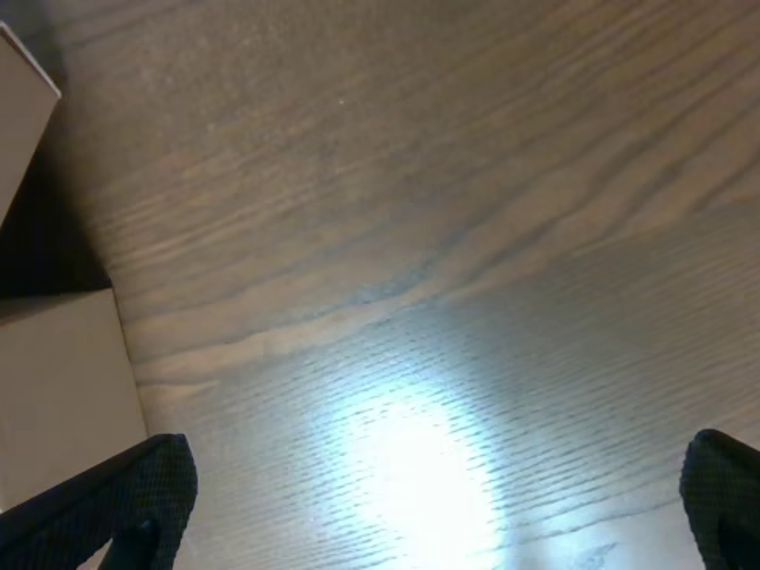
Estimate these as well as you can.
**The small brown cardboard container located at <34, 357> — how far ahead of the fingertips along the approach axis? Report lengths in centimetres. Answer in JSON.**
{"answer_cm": 12.7}

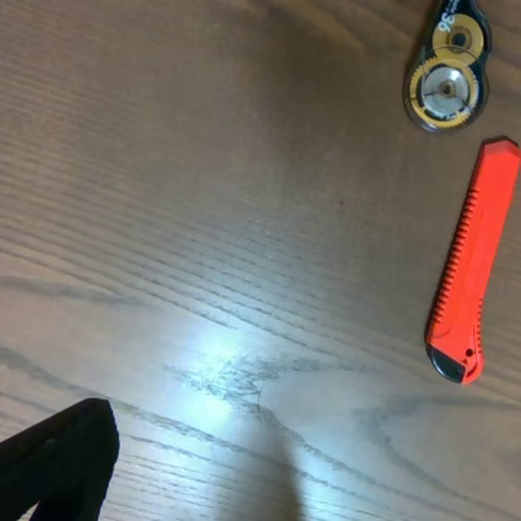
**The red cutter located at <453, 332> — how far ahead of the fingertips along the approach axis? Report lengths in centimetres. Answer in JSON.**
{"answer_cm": 16.5}

